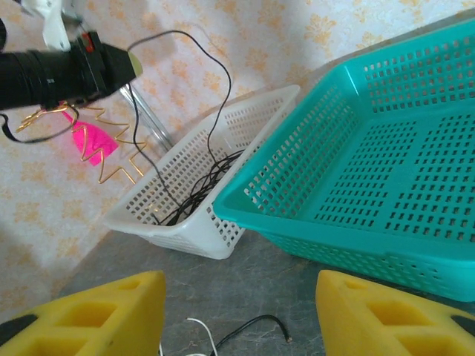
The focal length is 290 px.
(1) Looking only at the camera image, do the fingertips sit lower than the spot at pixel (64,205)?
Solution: yep
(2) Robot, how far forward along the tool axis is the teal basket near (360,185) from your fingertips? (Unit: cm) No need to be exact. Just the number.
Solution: 26
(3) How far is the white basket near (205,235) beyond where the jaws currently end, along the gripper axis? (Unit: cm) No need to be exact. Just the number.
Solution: 22
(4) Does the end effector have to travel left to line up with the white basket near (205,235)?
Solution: yep
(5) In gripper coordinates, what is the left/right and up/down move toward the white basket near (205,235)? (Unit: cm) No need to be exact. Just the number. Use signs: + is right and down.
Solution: (-4, 15)
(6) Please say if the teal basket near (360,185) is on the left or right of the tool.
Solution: right
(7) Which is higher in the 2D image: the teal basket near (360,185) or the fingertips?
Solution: the teal basket near (360,185)
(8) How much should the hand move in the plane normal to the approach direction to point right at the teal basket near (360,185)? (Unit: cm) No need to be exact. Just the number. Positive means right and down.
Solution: (16, 10)
